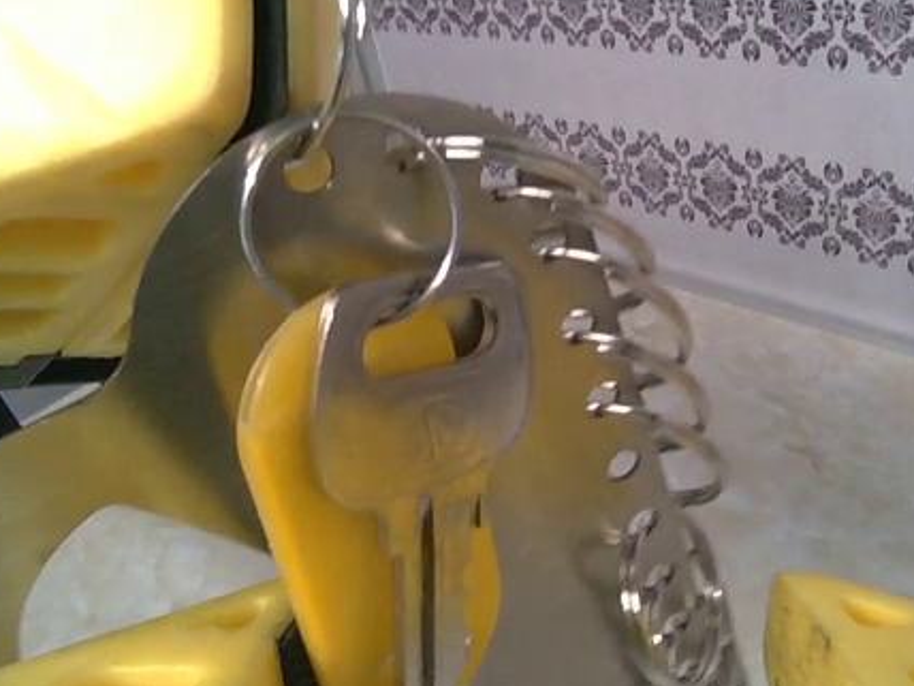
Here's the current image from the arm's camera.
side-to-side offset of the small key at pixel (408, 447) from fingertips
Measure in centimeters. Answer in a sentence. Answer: Compared with the fingertips, the small key at pixel (408, 447) sits off to the side by 1.2 centimeters to the left.
